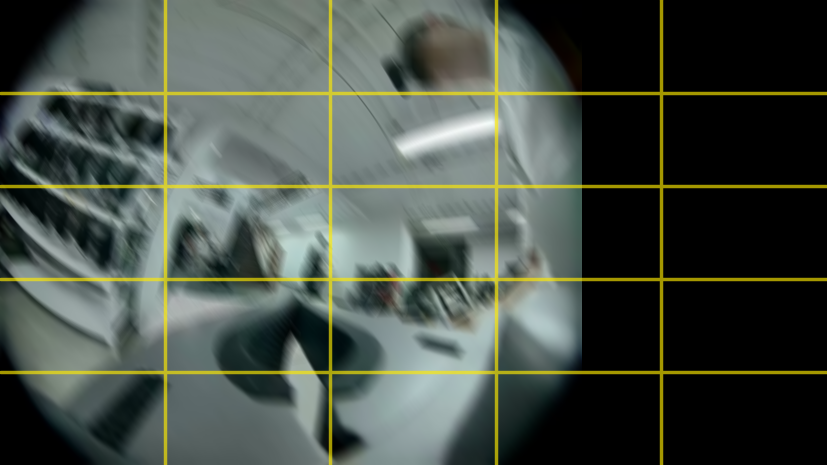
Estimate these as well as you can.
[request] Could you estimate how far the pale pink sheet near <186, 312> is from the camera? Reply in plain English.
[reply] About 1.9 feet.
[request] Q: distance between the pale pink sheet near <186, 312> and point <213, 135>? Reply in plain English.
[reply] About 6.0 feet.
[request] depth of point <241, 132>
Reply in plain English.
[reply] 5.3 feet or so.
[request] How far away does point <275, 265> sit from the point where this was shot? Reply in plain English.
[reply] I'd estimate 11.7 feet.
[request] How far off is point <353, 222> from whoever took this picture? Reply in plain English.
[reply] Point <353, 222> sits about 11.2 feet away.
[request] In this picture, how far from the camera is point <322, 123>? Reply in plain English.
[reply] It's roughly 4.9 feet from the lens.
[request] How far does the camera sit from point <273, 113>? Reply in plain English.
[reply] It's roughly 4.9 feet from the lens.
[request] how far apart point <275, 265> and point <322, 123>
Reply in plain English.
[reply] Best guess: 10.6 feet.
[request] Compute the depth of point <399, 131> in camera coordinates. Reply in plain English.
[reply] Looks like 4.1 feet.
